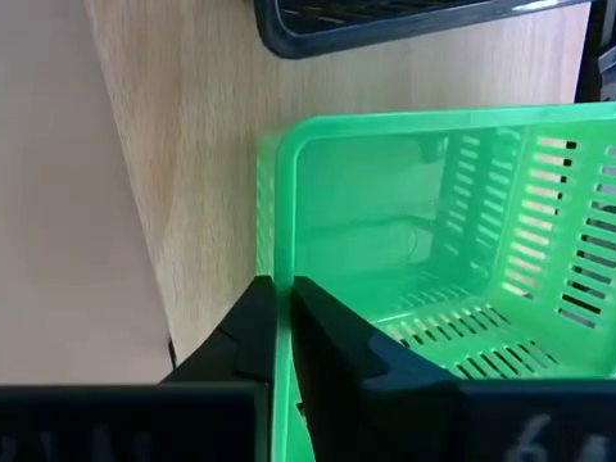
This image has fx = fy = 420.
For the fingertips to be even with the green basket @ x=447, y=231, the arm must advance 0.092 metres.
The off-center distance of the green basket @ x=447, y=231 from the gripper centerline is 0.083 metres to the right.
